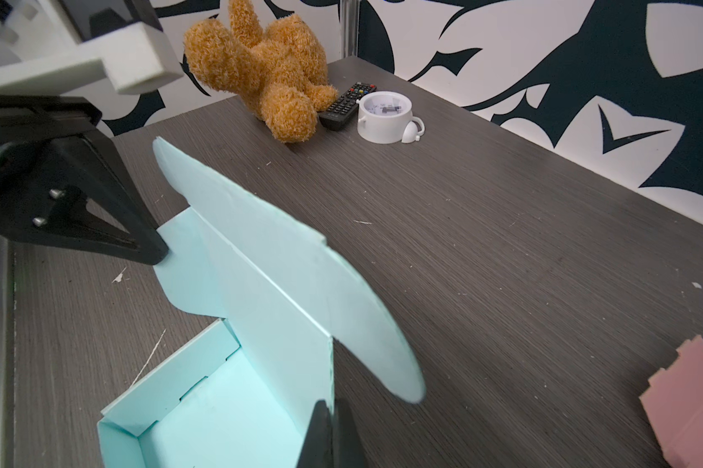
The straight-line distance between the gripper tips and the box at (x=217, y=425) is eighteen centimetres.
